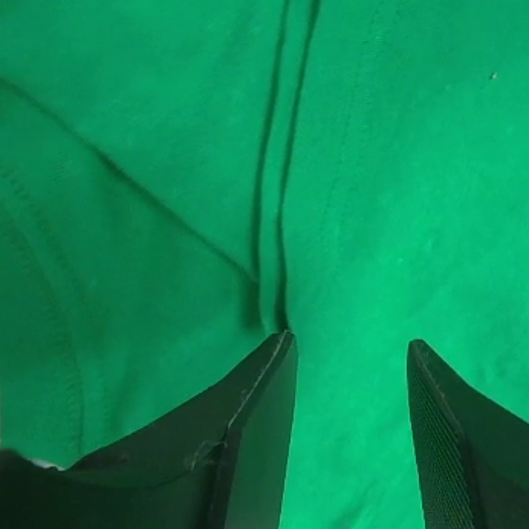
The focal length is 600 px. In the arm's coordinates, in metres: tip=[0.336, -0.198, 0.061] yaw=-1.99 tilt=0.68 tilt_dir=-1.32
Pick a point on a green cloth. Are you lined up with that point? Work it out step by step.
Green cloth: at (178, 133)
Where the gripper would land, going straight down: (276, 285)
Error right in the image ≈ -0.024 m
Error up in the image ≈ 0.049 m
Image right, in the arm's axes = (cos(yaw), sin(yaw)) = (cos(-1.99), sin(-1.99)) = (-0.407, -0.913)
Image up, in the arm's axes = (-sin(yaw), cos(yaw)) = (0.913, -0.407)
Move = error right × image right + error up × image up = -0.024 × (-0.407, -0.913) + 0.049 × (0.913, -0.407) = (0.055, 0.002) m
Target = tip + move = (0.336, -0.198) + (0.055, 0.002) = (0.391, -0.196) m
Distance to move = √(0.055² + 0.002²) = 0.055 m
Lined up (within 0.02 m)? 0.055 ≥ 0.02, so no
